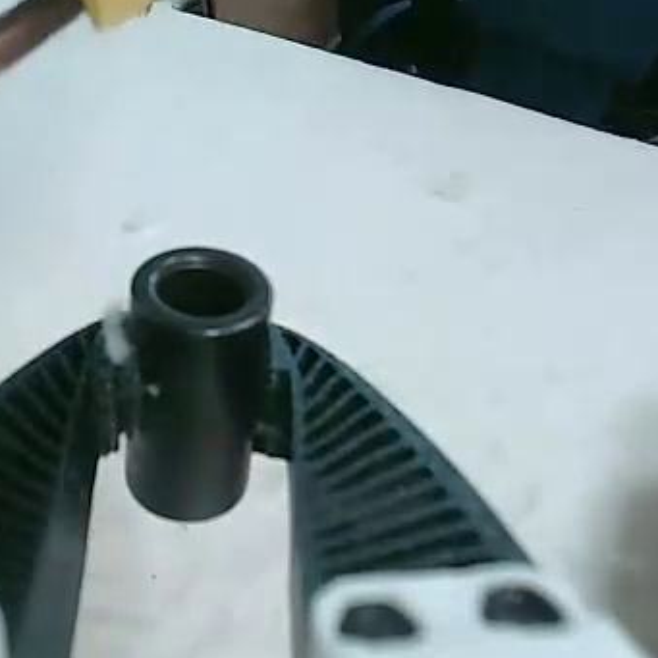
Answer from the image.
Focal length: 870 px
How wide do my fingers need to spread to hold the black sleeve (centimeters)? Just the number.
Answer: 2.0
Before I go further, how long is the black sleeve (centimeters)? Just the number.
Answer: 4.3
how far away is the black sleeve from the camera in this shot
Give it in centimeters. Just the number.
Answer: 12.2
